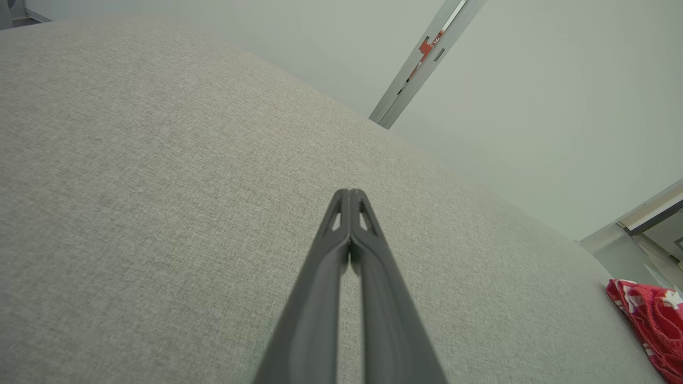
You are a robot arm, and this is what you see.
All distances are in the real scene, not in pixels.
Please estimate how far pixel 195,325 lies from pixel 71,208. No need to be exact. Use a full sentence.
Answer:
The real-world distance between pixel 195,325 and pixel 71,208 is approximately 10 cm.
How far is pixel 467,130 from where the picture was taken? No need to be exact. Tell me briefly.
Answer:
Pixel 467,130 is at a depth of 77 cm.
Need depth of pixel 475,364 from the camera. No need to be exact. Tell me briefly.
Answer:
Along the camera's viewing axis, pixel 475,364 is 20 cm out.
